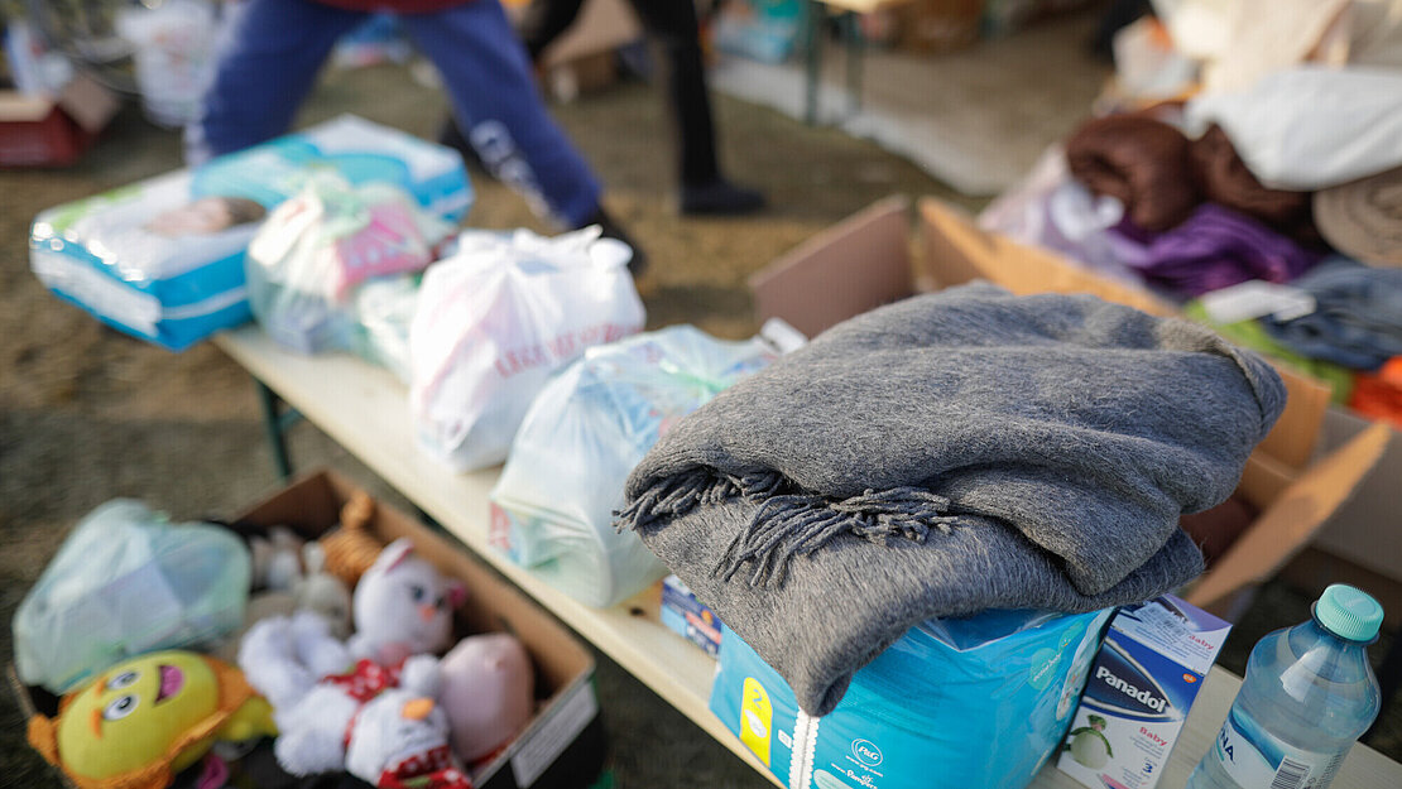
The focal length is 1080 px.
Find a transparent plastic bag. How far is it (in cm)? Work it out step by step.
Position in the image: (603, 455)
Edge pixels: (531, 567), (687, 328)
Size in the image = √((687 − 531)² + (567 − 328)²) = 285 px
True size ≈ 19.2 cm
Distance = focal length × true size / size in the image = 1080 × 19.2 / 285 = 72.8 cm
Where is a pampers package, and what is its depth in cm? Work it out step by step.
Position in the image: (211, 225)
Edge pixels: (47, 283), (450, 149)
Size in the image = √((450 − 47)² + (283 − 149)²) = 425 px
True size ≈ 39.1 cm
Distance = focal length × true size / size in the image = 1080 × 39.1 / 425 = 99.4 cm
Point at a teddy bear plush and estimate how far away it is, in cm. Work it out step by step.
Position in the image: (403, 607)
Edge pixels: (379, 663), (423, 561)
Size in the image = √((423 − 379)² + (663 − 561)²) = 111 px
True size ≈ 9.1 cm
Distance = focal length × true size / size in the image = 1080 × 9.1 / 111 = 88.5 cm
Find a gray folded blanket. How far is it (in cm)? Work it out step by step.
Position in the image: (950, 474)
Edge pixels: (619, 524), (1280, 390)
Size in the image = √((1280 − 619)² + (524 − 390)²) = 674 px
True size ≈ 36.2 cm
Distance = focal length × true size / size in the image = 1080 × 36.2 / 674 = 58.0 cm
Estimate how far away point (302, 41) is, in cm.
115.7
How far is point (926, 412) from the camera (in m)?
0.579
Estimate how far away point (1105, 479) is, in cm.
56.3
